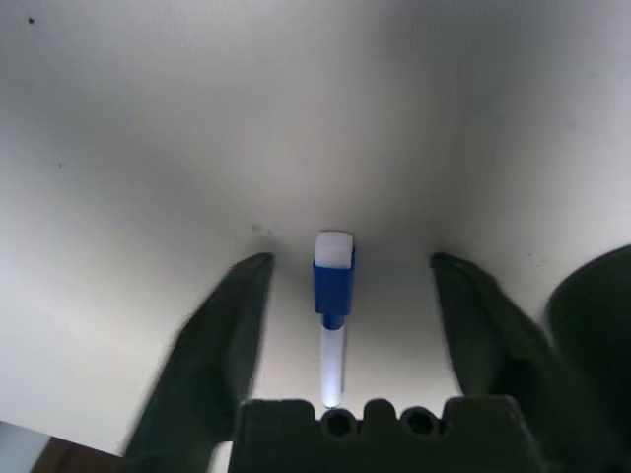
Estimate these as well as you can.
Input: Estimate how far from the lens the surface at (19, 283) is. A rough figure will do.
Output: 17 centimeters
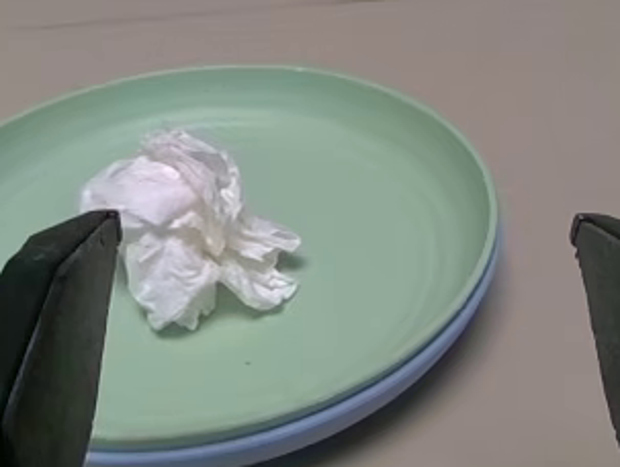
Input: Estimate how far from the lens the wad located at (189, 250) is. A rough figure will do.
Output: 22 centimeters
